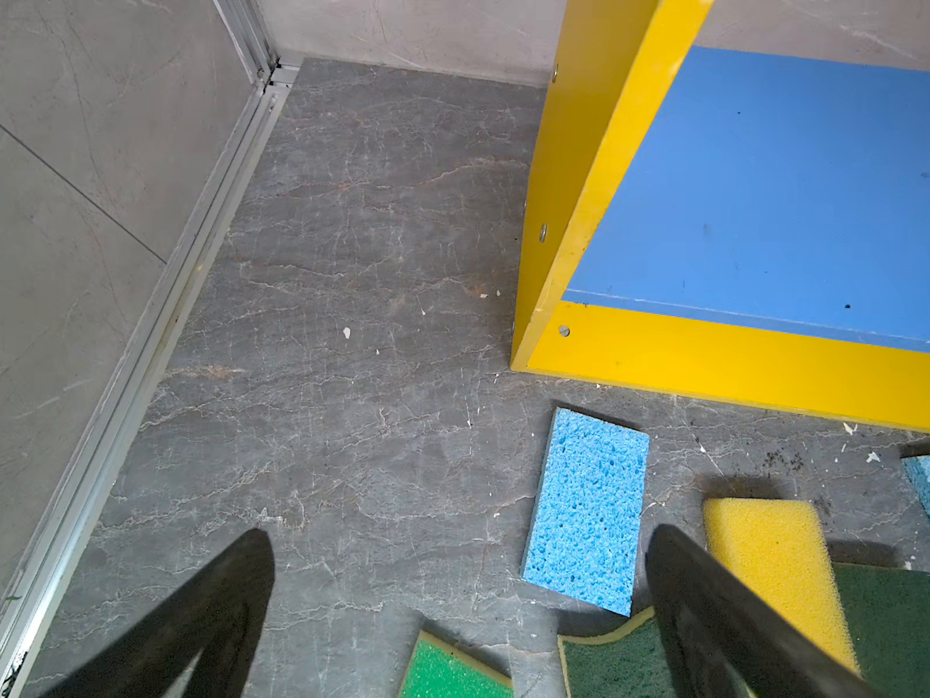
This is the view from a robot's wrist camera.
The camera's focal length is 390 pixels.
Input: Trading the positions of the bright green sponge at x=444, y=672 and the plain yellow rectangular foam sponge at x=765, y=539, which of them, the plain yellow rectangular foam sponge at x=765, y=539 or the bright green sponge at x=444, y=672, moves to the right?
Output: The bright green sponge
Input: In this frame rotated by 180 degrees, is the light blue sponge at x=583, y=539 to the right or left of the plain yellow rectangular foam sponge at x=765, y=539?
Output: Right
